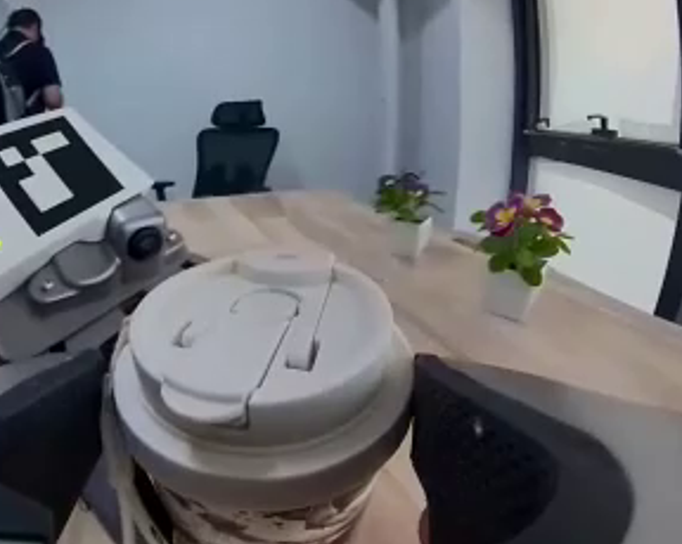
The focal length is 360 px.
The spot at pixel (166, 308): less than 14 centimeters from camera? Yes
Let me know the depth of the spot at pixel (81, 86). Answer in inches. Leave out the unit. 85.9
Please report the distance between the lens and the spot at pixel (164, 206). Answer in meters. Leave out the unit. 0.967
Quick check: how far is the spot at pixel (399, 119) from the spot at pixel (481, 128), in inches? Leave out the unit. 27.9
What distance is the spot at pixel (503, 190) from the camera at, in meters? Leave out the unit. 1.609
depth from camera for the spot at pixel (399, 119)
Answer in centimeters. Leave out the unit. 207.0
